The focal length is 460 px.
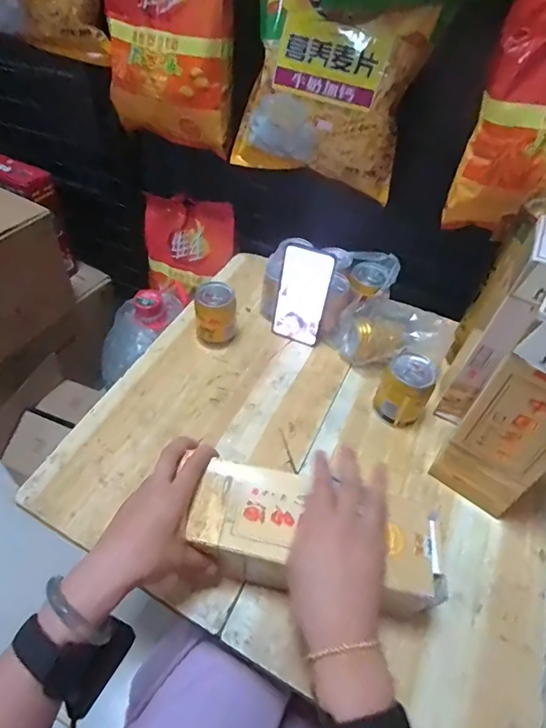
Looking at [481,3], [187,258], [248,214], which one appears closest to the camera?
[481,3]

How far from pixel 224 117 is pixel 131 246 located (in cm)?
47.8

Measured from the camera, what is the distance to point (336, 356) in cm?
74.7

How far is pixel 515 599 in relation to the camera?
54.6 centimetres

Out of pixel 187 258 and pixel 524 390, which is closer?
pixel 524 390

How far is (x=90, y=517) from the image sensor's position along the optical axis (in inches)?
21.90

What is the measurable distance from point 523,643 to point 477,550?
91 millimetres

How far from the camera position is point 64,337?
109.3cm

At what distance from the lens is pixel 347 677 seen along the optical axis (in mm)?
363

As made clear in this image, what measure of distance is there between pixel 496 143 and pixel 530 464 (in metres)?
0.394

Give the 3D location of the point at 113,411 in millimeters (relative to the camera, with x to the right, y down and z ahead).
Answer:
(-228, 64, 643)

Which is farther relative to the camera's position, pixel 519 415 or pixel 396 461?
pixel 396 461

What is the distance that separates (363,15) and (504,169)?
0.273 meters

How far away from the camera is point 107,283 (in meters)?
1.128

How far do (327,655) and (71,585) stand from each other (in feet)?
0.683

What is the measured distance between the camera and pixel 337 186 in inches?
32.53

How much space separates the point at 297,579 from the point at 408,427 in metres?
0.315

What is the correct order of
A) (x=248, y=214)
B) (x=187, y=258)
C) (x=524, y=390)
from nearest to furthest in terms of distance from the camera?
(x=524, y=390), (x=248, y=214), (x=187, y=258)

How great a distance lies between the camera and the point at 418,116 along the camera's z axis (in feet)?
2.405

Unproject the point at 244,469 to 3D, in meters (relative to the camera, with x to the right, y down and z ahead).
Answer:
(-0.033, 0.111, 0.511)

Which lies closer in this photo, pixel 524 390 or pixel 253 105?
pixel 524 390

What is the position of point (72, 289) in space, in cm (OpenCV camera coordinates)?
(-47.9, -18.2, 104.8)

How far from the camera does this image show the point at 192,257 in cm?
100.4
